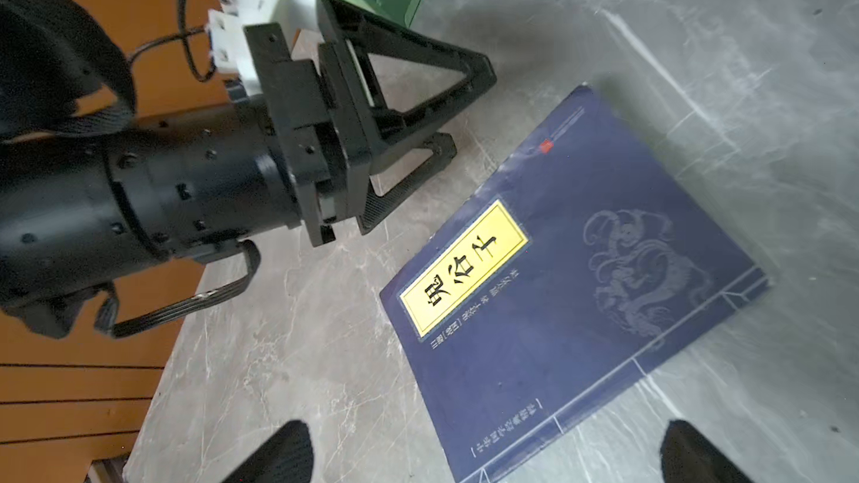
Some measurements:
Question: Which direction, right or left, would you tug the blue book near x=581, y=271 to get it farther from the middle of the image?
Answer: Right.

Question: Which would take more copies to span the length of a table: the yellow label near x=491, y=241 or the blue book near x=581, y=271?
Answer: The yellow label.

Question: Does dragging the blue book near x=581, y=271 rightward take it away from the middle of the image?
Answer: Yes.

